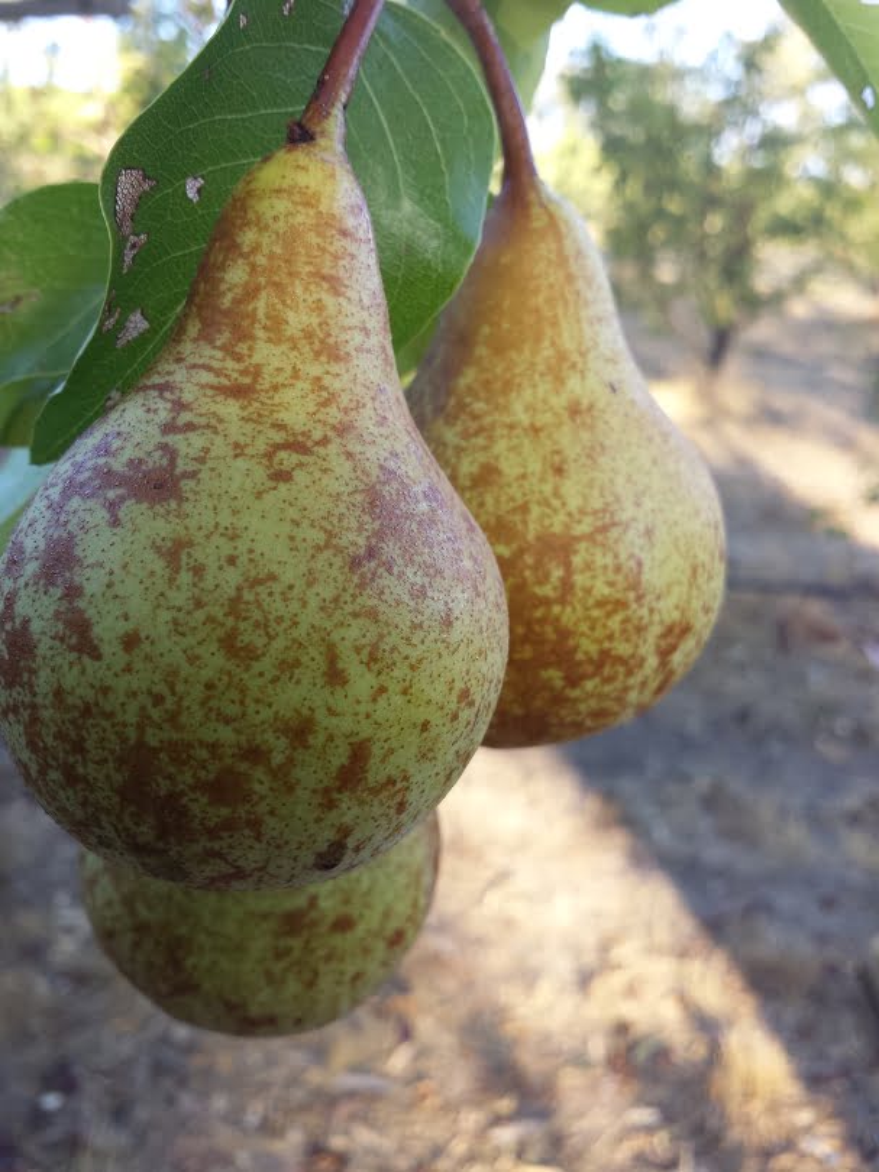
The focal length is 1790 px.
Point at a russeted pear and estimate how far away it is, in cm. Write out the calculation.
Position in the image: (568, 476)
Edge pixels: (507, 177), (624, 719)
Span in the image = √((624 - 507)² + (719 - 177)²) = 554 px
True span ≈ 10.0 cm
Distance = focal length × true span / span in the image = 1790 × 10.0 / 554 = 32.3 cm
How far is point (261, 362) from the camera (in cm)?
27.1
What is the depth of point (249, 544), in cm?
25.4
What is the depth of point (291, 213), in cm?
27.4
